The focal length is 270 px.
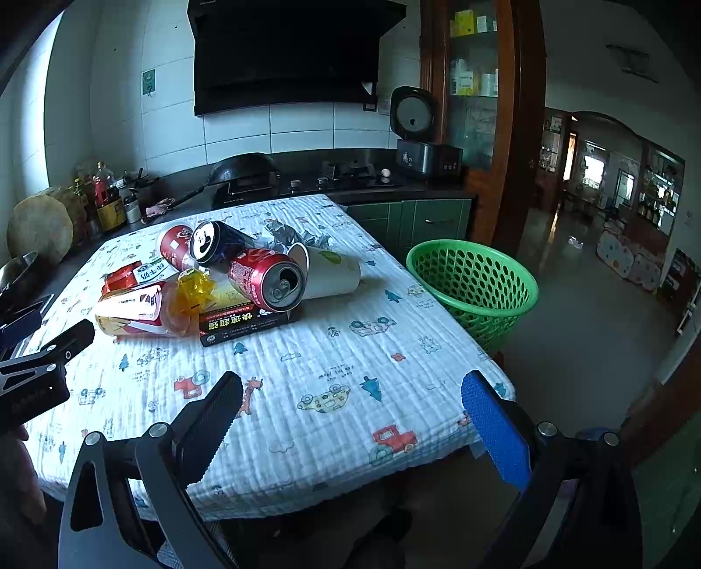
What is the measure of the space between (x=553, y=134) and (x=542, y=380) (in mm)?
4951

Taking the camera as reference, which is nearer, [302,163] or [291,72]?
[291,72]

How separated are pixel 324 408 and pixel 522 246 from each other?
3.101 meters

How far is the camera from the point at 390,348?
293 millimetres

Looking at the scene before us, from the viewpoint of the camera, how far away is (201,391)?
0.235 m

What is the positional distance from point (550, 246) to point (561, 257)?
1.016 ft

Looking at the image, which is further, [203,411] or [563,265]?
[563,265]

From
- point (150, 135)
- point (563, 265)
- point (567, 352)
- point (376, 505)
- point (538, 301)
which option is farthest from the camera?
point (563, 265)

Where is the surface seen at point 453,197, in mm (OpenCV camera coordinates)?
(460, -443, 1073)

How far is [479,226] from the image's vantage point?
1.174 meters

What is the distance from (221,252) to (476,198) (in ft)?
3.970

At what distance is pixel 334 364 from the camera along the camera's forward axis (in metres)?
0.274

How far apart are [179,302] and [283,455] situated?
21.0 centimetres

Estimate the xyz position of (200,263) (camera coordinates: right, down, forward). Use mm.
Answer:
(-196, -45, 313)

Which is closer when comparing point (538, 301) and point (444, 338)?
point (444, 338)

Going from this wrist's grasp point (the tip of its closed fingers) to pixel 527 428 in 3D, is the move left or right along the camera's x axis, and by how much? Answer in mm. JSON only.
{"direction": "right", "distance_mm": 55}

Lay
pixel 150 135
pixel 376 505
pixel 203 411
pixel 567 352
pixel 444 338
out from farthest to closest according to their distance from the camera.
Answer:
pixel 567 352
pixel 150 135
pixel 376 505
pixel 444 338
pixel 203 411

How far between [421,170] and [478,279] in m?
0.735

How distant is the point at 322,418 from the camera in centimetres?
22.3

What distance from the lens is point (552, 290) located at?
1837mm

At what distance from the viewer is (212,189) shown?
1057mm

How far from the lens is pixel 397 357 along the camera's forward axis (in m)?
0.282

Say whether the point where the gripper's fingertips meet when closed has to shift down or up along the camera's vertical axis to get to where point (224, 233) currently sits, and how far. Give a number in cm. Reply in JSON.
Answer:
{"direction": "up", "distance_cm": 12.0}

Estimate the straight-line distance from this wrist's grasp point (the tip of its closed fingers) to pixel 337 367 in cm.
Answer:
14.7

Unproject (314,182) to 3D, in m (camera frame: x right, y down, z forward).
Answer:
(-0.148, -0.484, 1.056)

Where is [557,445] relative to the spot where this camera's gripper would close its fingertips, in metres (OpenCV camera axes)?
(0.061, 0.007, -0.076)

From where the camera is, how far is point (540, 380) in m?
1.141
